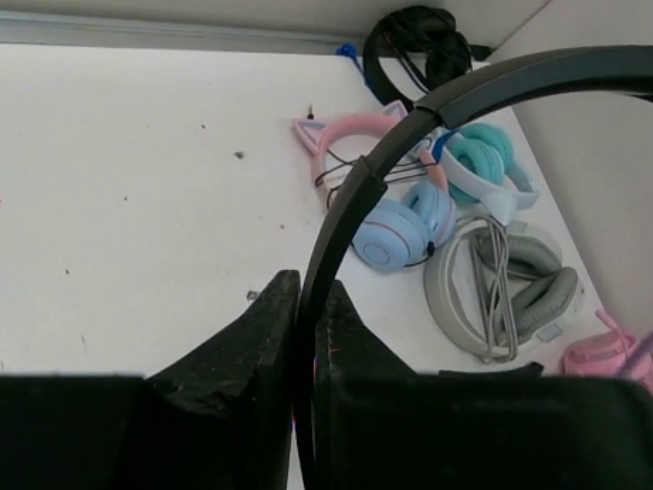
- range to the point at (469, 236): 28.9 inches.
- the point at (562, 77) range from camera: 4.0 inches.
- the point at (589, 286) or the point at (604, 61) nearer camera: The point at (604, 61).
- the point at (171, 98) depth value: 24.5 inches.
